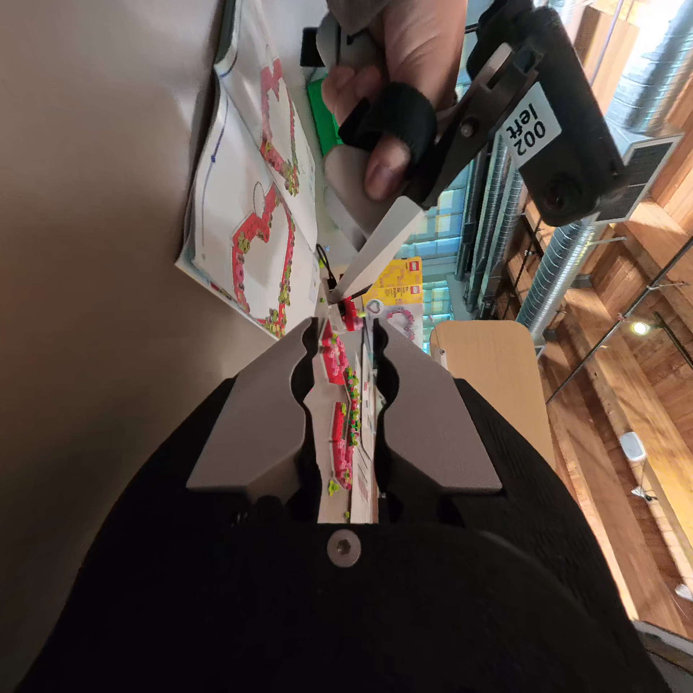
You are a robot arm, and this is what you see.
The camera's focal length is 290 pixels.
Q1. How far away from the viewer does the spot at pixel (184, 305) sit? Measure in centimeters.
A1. 12.5 cm.

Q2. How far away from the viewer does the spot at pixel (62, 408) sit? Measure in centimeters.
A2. 7.8 cm.

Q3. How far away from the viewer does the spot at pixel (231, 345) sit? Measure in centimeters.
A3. 15.7 cm.

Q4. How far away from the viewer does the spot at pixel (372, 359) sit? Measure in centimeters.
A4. 78.9 cm.

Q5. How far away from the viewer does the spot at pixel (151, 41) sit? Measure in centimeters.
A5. 11.7 cm.

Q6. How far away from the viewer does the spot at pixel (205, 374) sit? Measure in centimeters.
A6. 13.5 cm.

